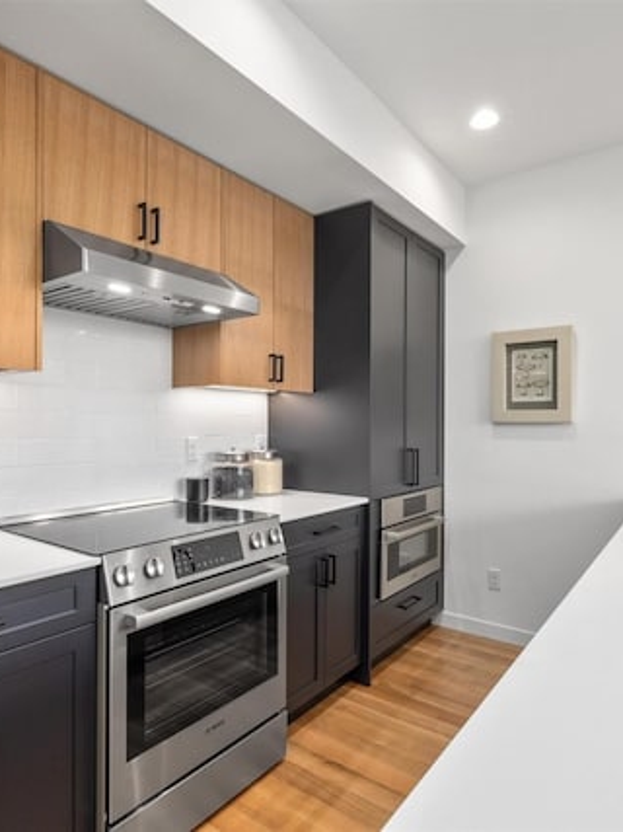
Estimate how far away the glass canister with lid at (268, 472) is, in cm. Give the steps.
Opposite edges: (266, 449), (266, 496)
True size ≈ 23.7 cm
Size in the image = 496 − 449 = 47 px
Focal length ≈ 550 px
Distance = focal length × true size ÷ size in the image = 550 × 23.7 ÷ 47 = 277.3 cm
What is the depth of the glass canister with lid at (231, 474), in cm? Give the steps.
Opposite edges: (231, 449), (231, 499)
True size ≈ 24.3 cm
Size in the image = 499 − 449 = 50 px
Distance = focal length × true size ÷ size in the image = 550 × 24.3 ÷ 50 = 267.3 cm
